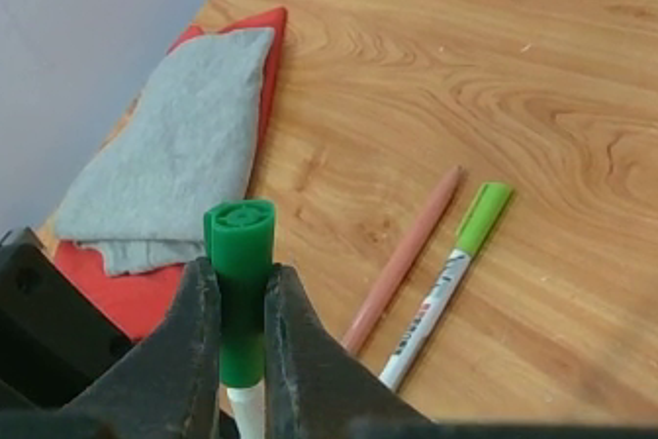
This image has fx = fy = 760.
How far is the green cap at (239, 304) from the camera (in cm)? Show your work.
Actual size ≈ 3.4 cm
Opposite edges: (239, 202), (239, 387)
Size in the image = 387 - 202 = 185 px
Depth = focal length × actual size / size in the image = 760 × 3.4 / 185 = 14.0 cm
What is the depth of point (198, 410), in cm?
7.9
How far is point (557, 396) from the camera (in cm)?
31.9
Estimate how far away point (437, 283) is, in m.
0.381
